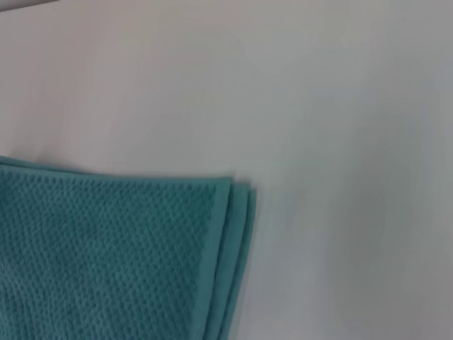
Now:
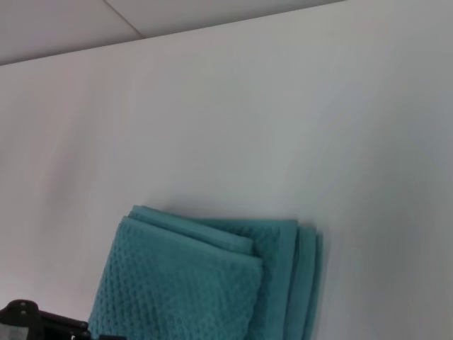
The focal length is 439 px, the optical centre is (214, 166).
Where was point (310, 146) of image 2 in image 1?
[309, 100]
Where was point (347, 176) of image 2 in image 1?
[347, 131]
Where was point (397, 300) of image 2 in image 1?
[394, 258]
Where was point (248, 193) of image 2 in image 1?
[243, 148]
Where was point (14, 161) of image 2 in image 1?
out of view
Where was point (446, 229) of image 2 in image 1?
[448, 186]
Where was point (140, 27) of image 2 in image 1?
out of view
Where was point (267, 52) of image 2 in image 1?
out of view
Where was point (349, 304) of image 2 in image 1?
[345, 262]
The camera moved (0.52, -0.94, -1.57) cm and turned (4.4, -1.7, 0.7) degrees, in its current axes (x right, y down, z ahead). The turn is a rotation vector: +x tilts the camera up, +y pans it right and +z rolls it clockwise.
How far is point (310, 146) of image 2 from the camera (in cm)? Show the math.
Match in image 1: (309, 100)
Lens distortion: small
Corrected for the turn = (309, 100) rotated by (-4.4, 1.7, -0.7) degrees = (321, 133)
Parallax in y = 133 - 146 = -13 px
Pixels from centre = 133 - 166 = -33 px
Depth = (focal length × move down - pixels from centre × move ahead) / parallax = (439 × (-0.94) - (-33) × (-1.57)) / (-13) = (-412.66 - 51.81) / (-13) = -464.47 / (-13) = 35.7 cm
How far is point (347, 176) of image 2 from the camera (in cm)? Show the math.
Match in image 1: (347, 131)
Lens distortion: small
Corrected for the turn = (347, 131) rotated by (-4.4, 1.7, -0.7) degrees = (361, 163)
Parallax in x = 361 - 347 = 14 px
Pixels from centre = 361 - 214 = 147 px
Depth = (focal length × move right - pixels from centre × move ahead) / parallax = (439 × 0.52 - 147 × (-1.57)) / 14 = (228.28 - (-230.79)) / 14 = 459.07 / 14 = 32.8 cm
